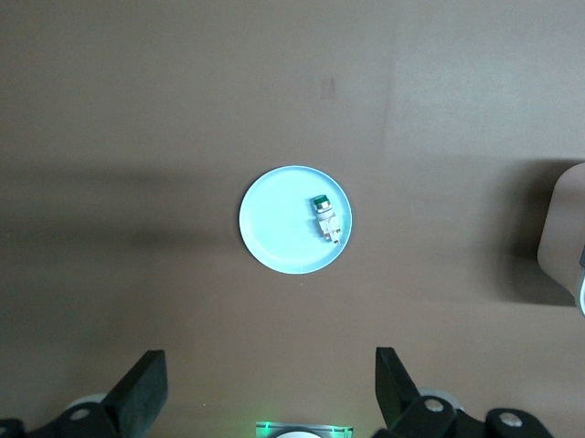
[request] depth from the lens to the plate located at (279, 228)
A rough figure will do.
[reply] Maybe 60 cm.
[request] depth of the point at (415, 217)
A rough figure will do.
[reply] Maybe 59 cm.
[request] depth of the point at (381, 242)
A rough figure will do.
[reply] Maybe 60 cm.
